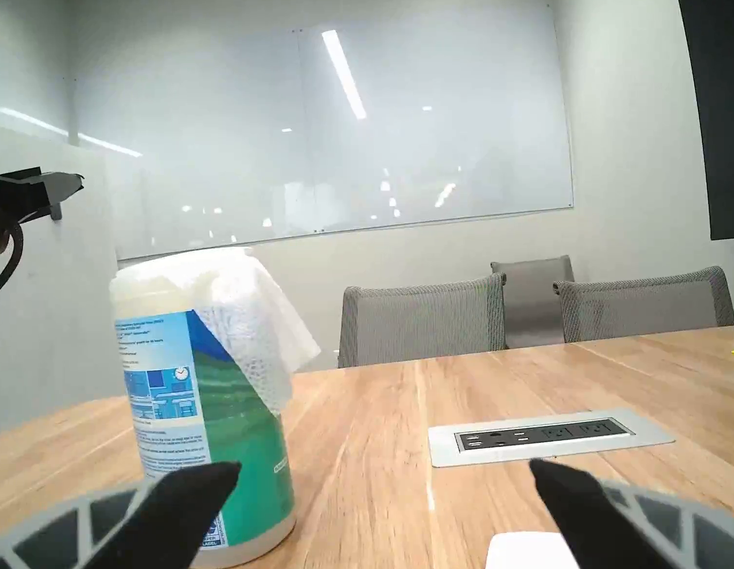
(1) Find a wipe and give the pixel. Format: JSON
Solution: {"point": [260, 319]}
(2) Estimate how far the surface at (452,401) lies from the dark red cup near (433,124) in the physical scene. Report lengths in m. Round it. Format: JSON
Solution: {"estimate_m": null}
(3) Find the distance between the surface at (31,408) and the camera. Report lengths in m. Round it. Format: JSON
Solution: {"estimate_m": 2.0}
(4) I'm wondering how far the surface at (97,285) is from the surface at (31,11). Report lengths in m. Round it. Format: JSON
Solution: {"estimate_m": 1.7}
